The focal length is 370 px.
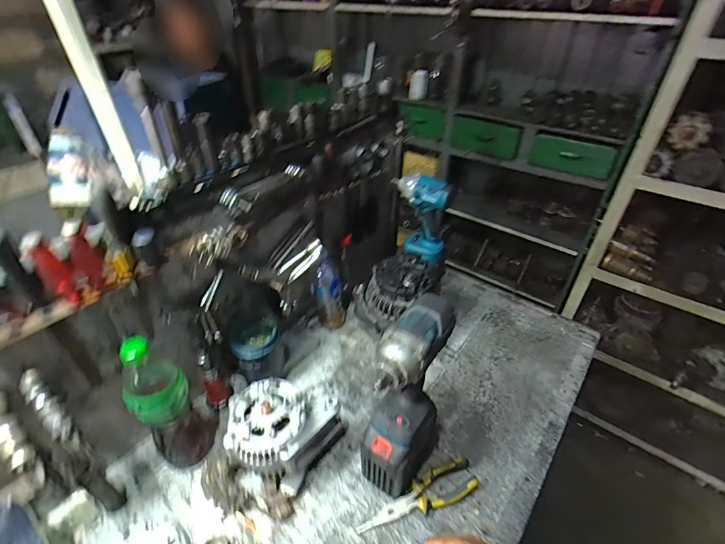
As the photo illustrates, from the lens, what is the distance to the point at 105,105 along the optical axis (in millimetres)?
456

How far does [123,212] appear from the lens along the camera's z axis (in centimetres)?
46.4

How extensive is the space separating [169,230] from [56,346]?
0.650ft

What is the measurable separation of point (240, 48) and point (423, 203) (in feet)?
6.213

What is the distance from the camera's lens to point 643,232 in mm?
1202

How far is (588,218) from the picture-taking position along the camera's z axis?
1.548 meters

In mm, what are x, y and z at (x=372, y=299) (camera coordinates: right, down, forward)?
(20, 56, 763)

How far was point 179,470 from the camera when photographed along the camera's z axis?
632 millimetres

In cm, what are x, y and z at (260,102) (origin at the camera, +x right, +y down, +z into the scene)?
(-63.8, -106.0, 232.0)

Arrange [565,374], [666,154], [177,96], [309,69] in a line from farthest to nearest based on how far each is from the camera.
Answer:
[309,69] → [666,154] → [565,374] → [177,96]

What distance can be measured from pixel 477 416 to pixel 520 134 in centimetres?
112.3

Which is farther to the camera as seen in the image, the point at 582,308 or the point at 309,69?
the point at 309,69

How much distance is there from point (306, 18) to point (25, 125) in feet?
4.686

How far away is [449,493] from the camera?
1.982ft

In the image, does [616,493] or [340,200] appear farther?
[616,493]

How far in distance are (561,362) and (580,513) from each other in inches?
44.12

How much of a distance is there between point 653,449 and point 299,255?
1643 millimetres

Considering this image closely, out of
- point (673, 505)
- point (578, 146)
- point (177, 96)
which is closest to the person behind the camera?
point (177, 96)

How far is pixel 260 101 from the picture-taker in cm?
231.8

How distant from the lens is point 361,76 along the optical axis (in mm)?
1874

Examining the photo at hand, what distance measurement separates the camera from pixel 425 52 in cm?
163.8

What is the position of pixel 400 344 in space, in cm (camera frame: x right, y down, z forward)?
(4.2, 8.1, 41.9)

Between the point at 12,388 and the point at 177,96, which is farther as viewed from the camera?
the point at 177,96
